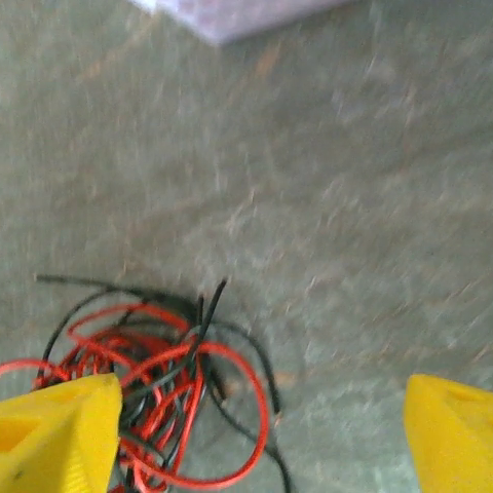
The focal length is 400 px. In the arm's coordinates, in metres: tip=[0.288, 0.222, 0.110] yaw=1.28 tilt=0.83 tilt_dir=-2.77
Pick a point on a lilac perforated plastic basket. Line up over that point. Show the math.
Lilac perforated plastic basket: pixel (222, 21)
Going straight down, the gripper lands at: (385, 356)
Error right in the picture: about -0.069 m
Error up in the picture: about 0.171 m
Picture right, in the arm's axes = (cos(yaw), sin(yaw)) = (cos(1.28), sin(1.28)) = (0.287, 0.958)
Picture up, in the arm's axes = (-sin(yaw), cos(yaw)) = (-0.958, 0.287)
Move = error right * picture right + error up * picture up = -0.069 * (0.287, 0.958) + 0.171 * (-0.958, 0.287) = (-0.184, -0.017) m
New position = tip + move = (0.288, 0.222) + (-0.184, -0.017) = (0.104, 0.205) m
Length of the move = sqrt((-0.184)^2 + (-0.017)^2) = 0.185 m
Lined up to begin with (within 0.02 m)? 0.185 >= 0.02, so no
